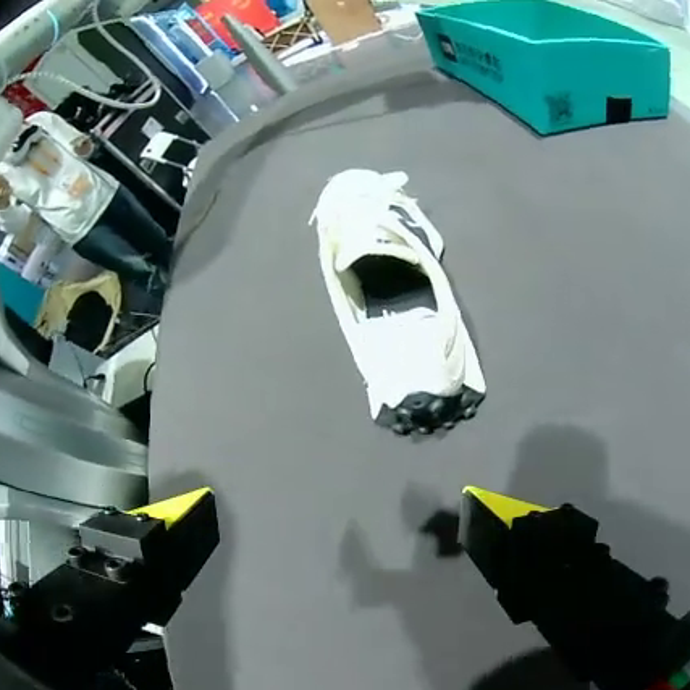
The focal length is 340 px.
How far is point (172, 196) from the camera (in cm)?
168.4
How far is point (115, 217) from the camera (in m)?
1.060
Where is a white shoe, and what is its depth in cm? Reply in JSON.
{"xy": [390, 291], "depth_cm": 27.9}
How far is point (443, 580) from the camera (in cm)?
20.8
